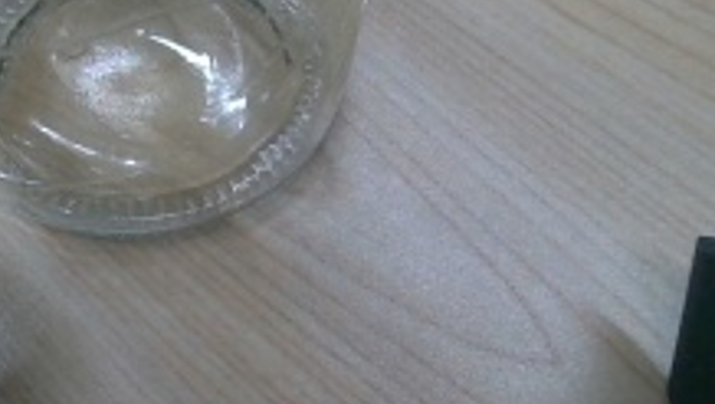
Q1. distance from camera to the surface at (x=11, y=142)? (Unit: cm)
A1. 10.6 cm

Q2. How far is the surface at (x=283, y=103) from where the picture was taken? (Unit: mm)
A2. 117 mm

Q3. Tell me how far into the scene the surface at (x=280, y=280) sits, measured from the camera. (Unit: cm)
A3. 10.2 cm

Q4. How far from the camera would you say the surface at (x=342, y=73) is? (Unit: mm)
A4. 121 mm

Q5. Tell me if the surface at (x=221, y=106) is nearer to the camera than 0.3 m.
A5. yes

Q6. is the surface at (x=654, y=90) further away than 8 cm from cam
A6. yes

